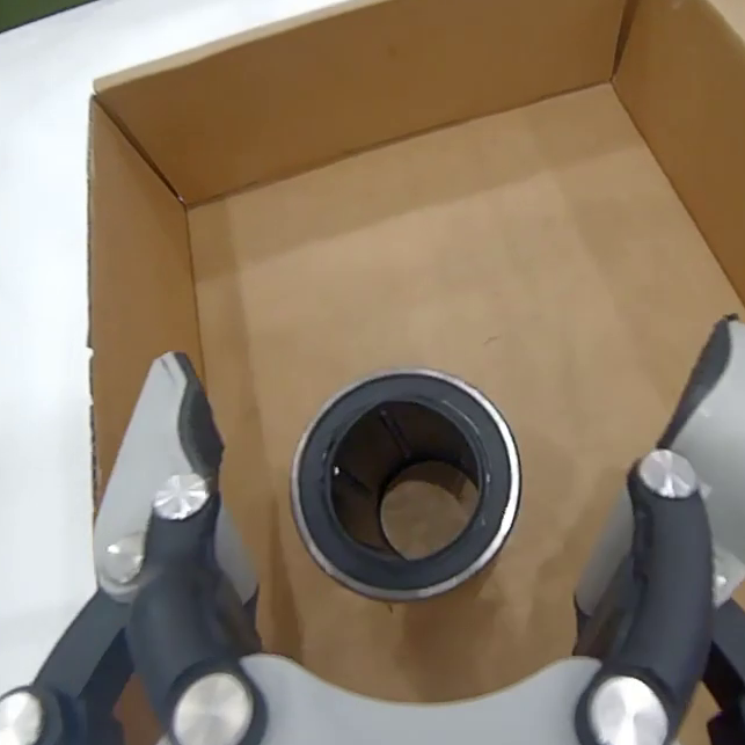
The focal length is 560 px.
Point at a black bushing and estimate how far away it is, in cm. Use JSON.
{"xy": [326, 501], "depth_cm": 11.8}
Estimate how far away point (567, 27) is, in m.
0.21
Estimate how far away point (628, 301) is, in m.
0.20
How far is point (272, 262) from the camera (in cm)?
22.6
